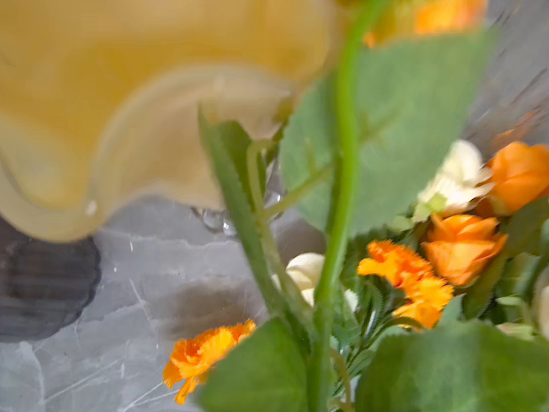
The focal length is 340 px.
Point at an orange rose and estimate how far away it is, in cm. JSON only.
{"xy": [525, 179], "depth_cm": 26.3}
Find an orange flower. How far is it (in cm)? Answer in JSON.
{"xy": [462, 246], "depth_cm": 24.9}
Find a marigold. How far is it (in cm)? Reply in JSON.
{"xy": [394, 262], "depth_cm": 22.9}
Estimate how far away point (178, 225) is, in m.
0.300
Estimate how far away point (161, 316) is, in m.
0.289
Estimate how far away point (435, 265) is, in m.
0.257
